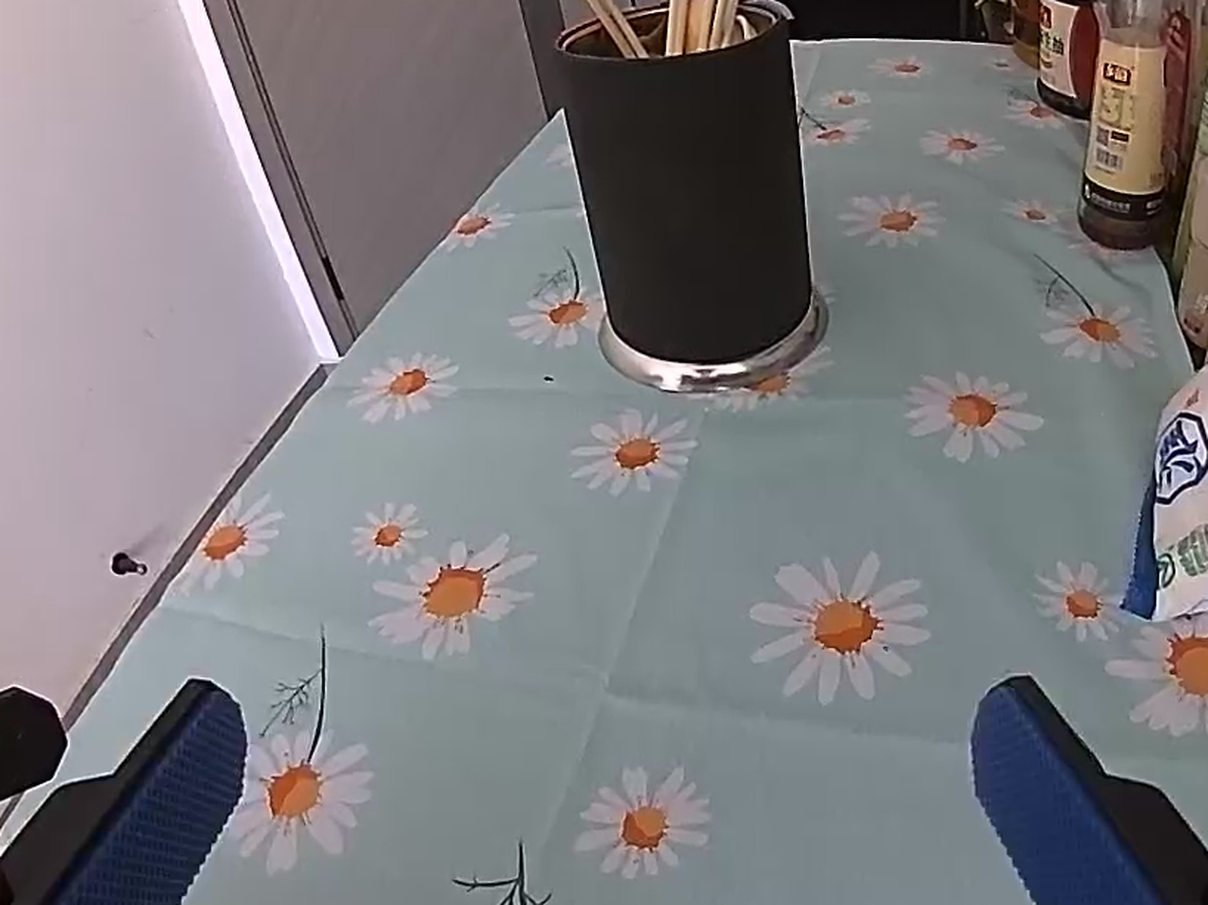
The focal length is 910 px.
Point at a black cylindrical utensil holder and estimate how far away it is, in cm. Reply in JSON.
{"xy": [683, 143], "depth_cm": 36.5}
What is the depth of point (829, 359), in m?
0.44
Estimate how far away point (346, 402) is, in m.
0.49
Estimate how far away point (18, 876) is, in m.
0.07
